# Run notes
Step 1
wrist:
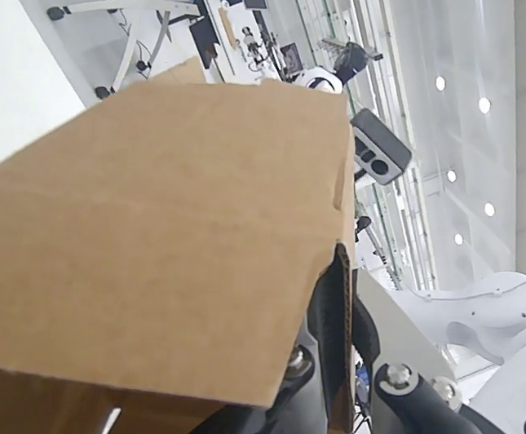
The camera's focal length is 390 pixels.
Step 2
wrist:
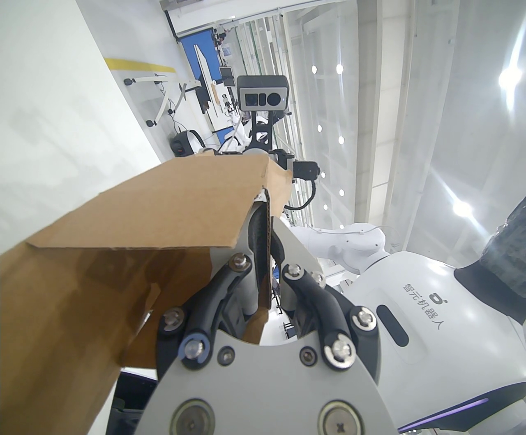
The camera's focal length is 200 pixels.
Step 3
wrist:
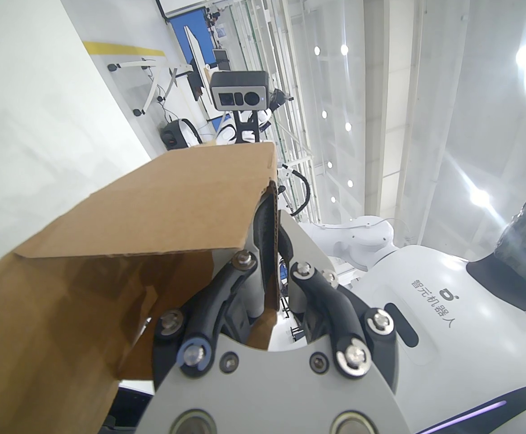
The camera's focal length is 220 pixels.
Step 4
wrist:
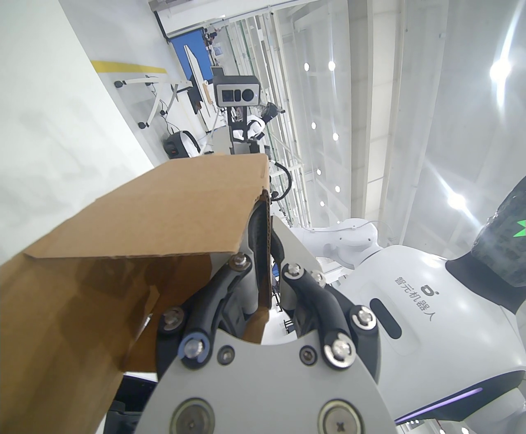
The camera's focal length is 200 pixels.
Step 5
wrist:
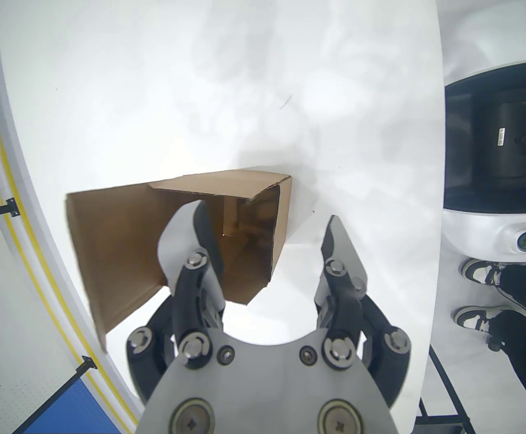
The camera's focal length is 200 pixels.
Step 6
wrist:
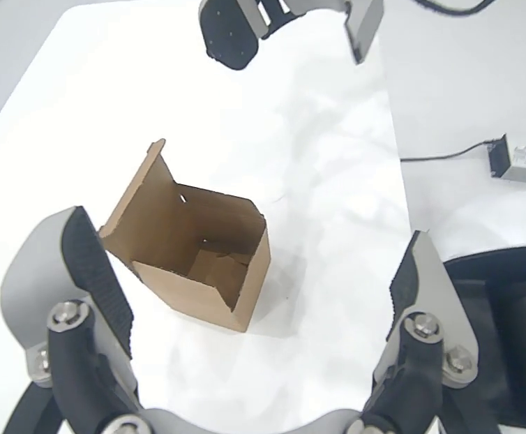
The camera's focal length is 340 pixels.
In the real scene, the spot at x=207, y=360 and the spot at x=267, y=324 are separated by 7 centimetres, point to point.
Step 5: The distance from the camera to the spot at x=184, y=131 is 23 centimetres.
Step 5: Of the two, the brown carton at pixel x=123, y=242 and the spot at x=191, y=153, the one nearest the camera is the brown carton at pixel x=123, y=242.
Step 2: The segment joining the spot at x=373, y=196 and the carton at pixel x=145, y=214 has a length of 602 centimetres.
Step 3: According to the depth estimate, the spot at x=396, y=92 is 391 centimetres from the camera.
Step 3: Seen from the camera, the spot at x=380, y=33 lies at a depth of 360 centimetres.
